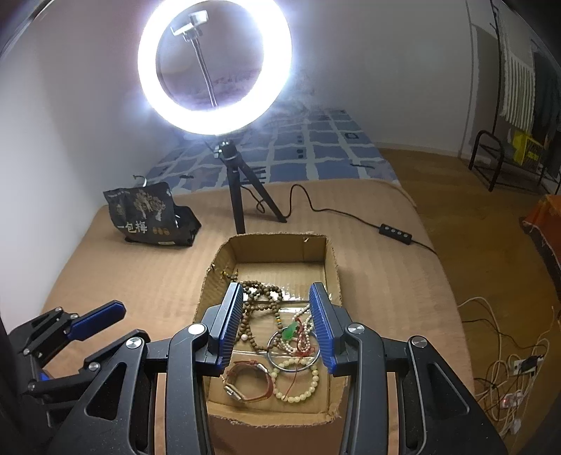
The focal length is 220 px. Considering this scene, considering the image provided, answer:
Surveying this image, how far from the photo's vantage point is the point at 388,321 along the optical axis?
0.261 meters

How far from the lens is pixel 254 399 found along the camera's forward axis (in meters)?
0.185

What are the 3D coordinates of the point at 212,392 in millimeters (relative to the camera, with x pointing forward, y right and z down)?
(212, -82, 205)

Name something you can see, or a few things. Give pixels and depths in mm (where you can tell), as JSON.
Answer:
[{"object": "shallow cardboard box", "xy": [332, 266], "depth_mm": 283}, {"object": "power strip", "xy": [518, 368]}, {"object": "green pendant", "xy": [290, 331], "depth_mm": 264}, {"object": "black tripod", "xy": [235, 192], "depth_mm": 359}, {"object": "black snack bag", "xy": [150, 217], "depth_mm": 402}, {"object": "silver bangle", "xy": [294, 350]}]

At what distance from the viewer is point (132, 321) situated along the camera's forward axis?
30.1cm

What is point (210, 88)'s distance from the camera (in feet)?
0.824

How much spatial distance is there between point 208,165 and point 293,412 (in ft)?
2.508

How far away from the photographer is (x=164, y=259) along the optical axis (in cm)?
40.7

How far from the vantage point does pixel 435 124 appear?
1209 millimetres

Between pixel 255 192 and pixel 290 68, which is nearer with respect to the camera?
pixel 290 68

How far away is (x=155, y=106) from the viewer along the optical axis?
277 mm

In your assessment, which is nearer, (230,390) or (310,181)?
(230,390)

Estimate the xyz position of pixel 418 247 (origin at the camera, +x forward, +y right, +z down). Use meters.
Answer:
(0.349, 0.272, 0.028)

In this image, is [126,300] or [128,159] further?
[128,159]

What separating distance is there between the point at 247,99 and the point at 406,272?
0.367 metres

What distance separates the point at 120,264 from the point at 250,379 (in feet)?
1.304

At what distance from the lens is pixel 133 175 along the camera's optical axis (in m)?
0.766

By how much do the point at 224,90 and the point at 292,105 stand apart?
804mm
